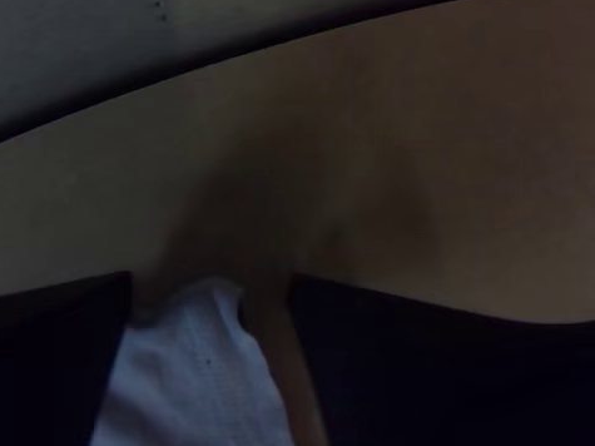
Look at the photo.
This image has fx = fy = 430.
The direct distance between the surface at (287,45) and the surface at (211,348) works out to 0.094 m.
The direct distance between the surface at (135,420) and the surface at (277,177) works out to 0.082 m.
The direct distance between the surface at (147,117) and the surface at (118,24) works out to 0.033 m.
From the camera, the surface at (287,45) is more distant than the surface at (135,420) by 0.021 m.
